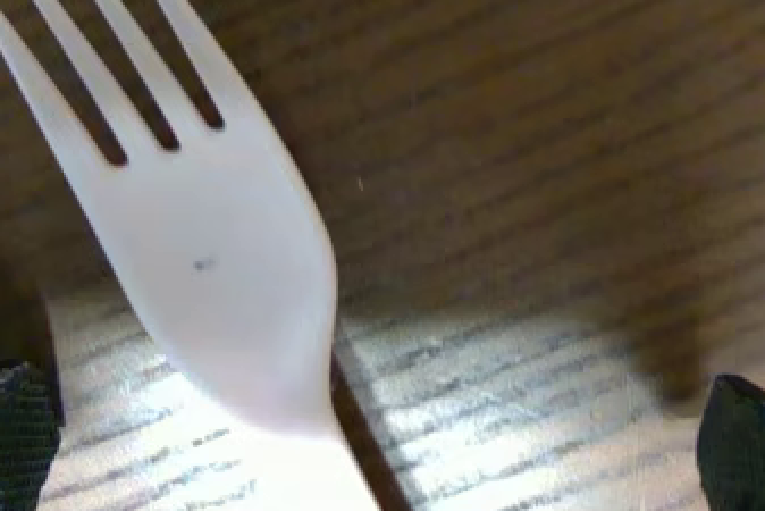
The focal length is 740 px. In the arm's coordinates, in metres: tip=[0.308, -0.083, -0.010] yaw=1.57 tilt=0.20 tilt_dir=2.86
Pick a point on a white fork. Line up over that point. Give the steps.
White fork: pixel (203, 216)
Going straight down, the gripper lands at: (362, 416)
Gap right in the image ≈ -0.019 m
Gap up in the image ≈ 0.029 m
Image right, in the arm's axes = (cos(yaw), sin(yaw)) = (cos(1.57), sin(1.57)) = (0.001, 1.000)
Image up, in the arm's axes = (-sin(yaw), cos(yaw)) = (-1.000, 0.001)
Move = gap right × image right + gap up × image up = -0.019 × (0.001, 1.000) + 0.029 × (-1.000, 0.001) = (-0.029, -0.019) m
Target = tip + move = (0.308, -0.083) + (-0.029, -0.019) = (0.279, -0.102) m
Distance to move = √((-0.029)² + (-0.019)²) = 0.035 m
Lined up to begin with (within 0.02 m)? 0.035 ≥ 0.02, so no
